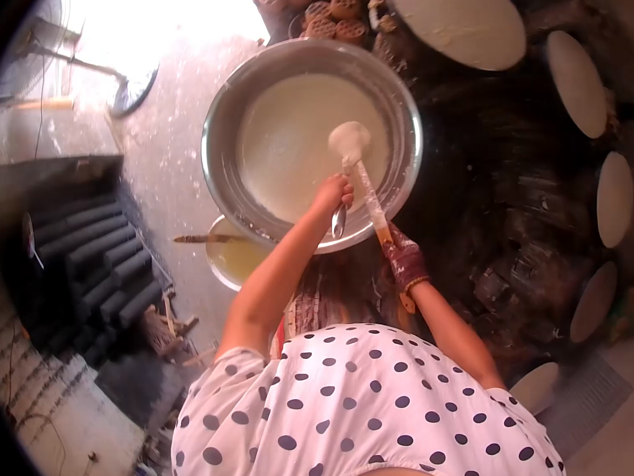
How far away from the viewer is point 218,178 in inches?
25.53

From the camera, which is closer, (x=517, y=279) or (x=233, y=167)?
(x=233, y=167)

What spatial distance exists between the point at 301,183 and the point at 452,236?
49.40 inches

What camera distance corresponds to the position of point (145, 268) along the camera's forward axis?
155.2 centimetres

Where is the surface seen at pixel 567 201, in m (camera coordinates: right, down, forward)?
(0.980, -0.156, 0.646)

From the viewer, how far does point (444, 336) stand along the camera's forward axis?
15.59 inches

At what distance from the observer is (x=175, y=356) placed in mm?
1565

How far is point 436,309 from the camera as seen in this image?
16.54 inches

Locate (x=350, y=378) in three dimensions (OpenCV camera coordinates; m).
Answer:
(0.034, 0.162, 0.264)

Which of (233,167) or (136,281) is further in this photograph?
(136,281)

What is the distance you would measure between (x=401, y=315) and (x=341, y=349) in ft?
1.621

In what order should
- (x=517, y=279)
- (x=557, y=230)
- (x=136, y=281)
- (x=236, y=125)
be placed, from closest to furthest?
1. (x=236, y=125)
2. (x=557, y=230)
3. (x=517, y=279)
4. (x=136, y=281)

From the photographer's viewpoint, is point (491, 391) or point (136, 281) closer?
point (491, 391)

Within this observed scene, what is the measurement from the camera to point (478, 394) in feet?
0.772

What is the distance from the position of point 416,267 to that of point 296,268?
231mm

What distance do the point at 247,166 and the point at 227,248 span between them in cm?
27.1

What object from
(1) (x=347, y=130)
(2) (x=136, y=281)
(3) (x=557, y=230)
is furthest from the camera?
(2) (x=136, y=281)

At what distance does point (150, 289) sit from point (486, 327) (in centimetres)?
214.2

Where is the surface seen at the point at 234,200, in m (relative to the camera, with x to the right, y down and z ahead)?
(-0.229, -0.103, 0.676)

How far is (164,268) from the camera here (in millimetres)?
1626

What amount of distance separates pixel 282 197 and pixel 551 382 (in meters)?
1.399

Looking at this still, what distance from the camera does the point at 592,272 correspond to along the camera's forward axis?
55.9 cm

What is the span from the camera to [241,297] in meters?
0.379
